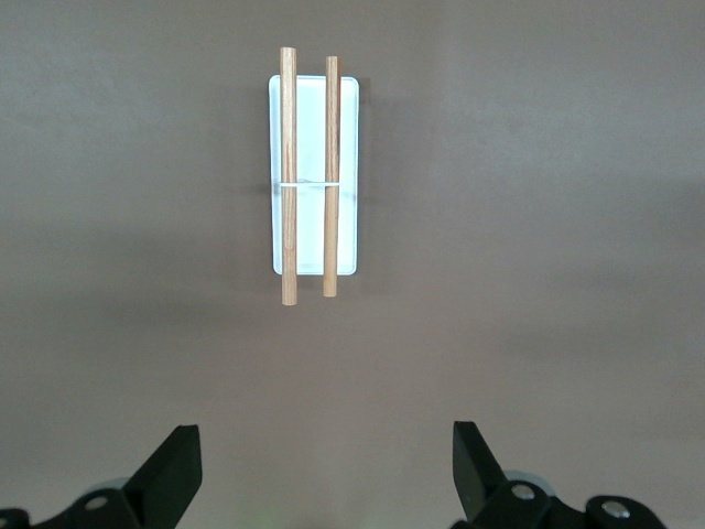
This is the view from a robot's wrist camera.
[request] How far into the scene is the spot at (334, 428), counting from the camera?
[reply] About 23.8 in.
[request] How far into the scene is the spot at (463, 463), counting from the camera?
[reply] About 5.3 in.
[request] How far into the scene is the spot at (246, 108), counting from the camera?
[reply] About 19.8 in.
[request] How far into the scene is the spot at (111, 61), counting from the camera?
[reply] About 19.1 in.
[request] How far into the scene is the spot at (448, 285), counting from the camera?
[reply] About 22.3 in.
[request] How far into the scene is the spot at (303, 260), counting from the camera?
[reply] About 21.0 in.
